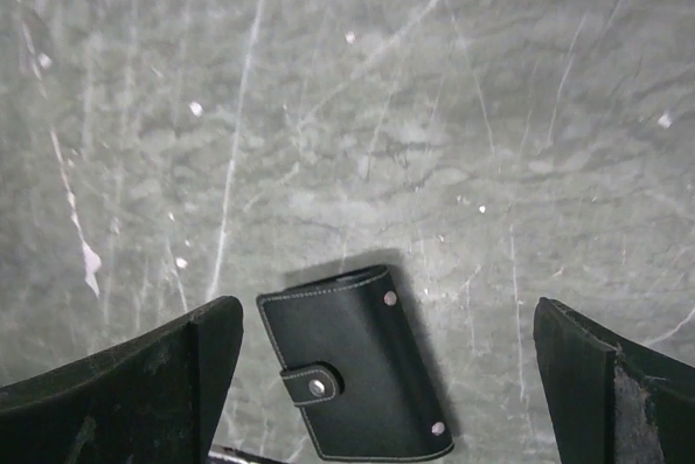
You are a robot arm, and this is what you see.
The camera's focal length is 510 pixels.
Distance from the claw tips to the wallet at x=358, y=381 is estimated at 12.2 cm.
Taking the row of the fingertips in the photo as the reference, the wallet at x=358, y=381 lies below it.
